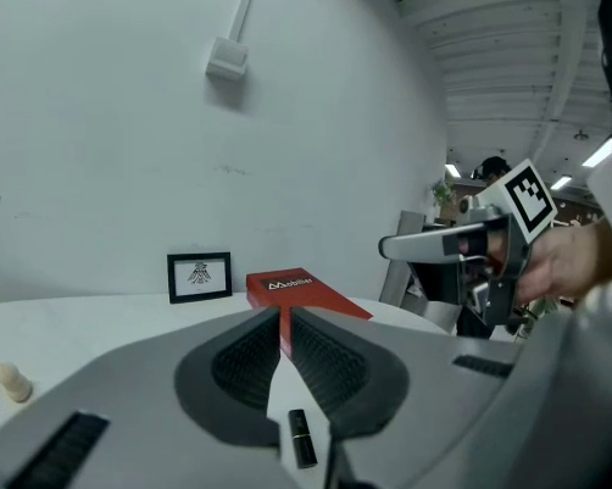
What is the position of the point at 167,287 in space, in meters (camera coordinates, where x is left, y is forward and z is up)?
(0.327, 0.370, -0.113)

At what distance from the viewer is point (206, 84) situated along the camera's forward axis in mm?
284

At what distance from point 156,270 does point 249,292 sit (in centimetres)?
22.7

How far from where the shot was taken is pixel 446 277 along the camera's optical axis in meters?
0.188

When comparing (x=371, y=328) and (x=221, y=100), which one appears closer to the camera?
(x=371, y=328)

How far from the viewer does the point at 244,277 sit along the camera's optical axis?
0.496 meters

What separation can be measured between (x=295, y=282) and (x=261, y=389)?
14.45 inches

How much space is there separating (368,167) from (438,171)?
114.0cm

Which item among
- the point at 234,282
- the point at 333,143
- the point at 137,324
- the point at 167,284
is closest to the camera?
the point at 137,324

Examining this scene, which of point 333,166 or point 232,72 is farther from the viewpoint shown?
point 333,166

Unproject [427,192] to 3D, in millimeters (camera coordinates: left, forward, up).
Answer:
(-923, 1243, 367)

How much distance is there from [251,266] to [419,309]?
121.2cm

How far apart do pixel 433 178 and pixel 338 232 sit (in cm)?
119.2

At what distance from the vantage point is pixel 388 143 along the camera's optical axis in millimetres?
766

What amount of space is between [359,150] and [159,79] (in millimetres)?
671

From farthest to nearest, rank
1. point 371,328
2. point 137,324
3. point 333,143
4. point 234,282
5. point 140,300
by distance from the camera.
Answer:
point 333,143 > point 234,282 > point 140,300 > point 137,324 > point 371,328

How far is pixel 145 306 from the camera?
0.308 m

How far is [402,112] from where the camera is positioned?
803 millimetres

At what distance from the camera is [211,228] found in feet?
1.321

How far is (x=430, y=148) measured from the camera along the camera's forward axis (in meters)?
1.157

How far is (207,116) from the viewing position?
1.032 feet

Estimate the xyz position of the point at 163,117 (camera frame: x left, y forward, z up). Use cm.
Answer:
(29.3, 25.9, 26.0)

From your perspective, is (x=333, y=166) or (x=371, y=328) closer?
(x=371, y=328)
